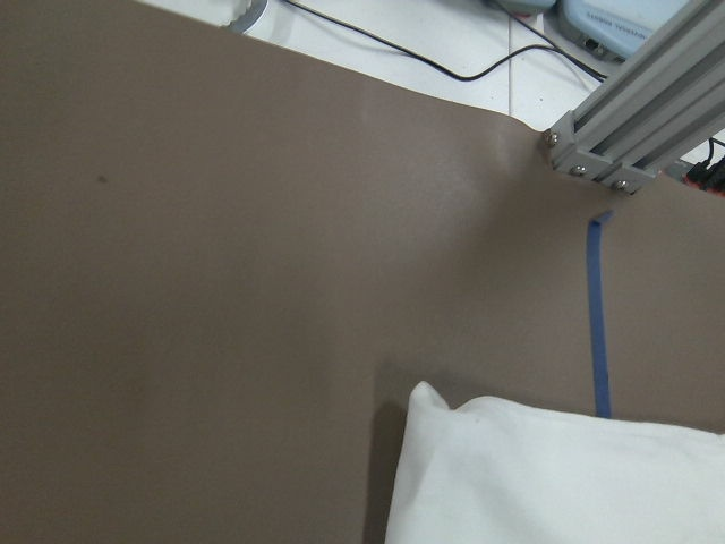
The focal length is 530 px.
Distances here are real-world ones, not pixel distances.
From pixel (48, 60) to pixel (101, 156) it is 2 inches.
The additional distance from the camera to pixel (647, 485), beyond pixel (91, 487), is 3 inches.
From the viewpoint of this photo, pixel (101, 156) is 10 inches away.
